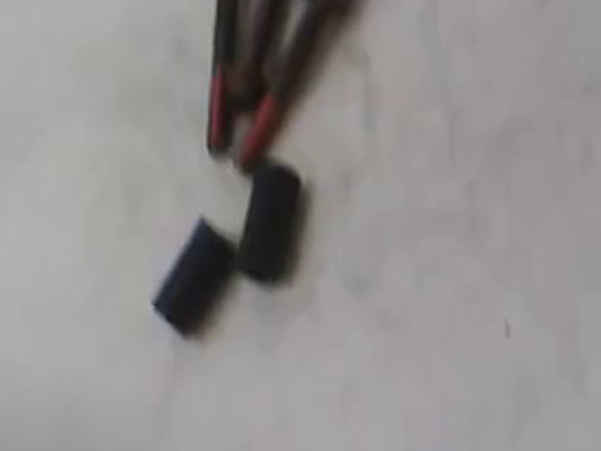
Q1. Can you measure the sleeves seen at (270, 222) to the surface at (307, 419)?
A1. About 6.4 centimeters

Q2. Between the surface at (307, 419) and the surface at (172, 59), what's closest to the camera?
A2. The surface at (307, 419)

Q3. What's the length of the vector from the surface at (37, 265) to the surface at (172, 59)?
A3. About 9.2 centimeters

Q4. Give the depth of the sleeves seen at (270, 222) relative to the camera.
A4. About 34.6 centimeters

